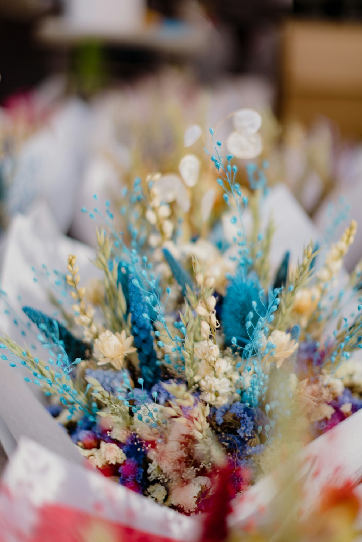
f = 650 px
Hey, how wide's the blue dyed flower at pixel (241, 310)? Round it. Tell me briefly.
Edge to edge, the blue dyed flower at pixel (241, 310) spans 0.03 m.
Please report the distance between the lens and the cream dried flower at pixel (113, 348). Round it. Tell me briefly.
Measured from the camera, the cream dried flower at pixel (113, 348) is 0.40 m away.
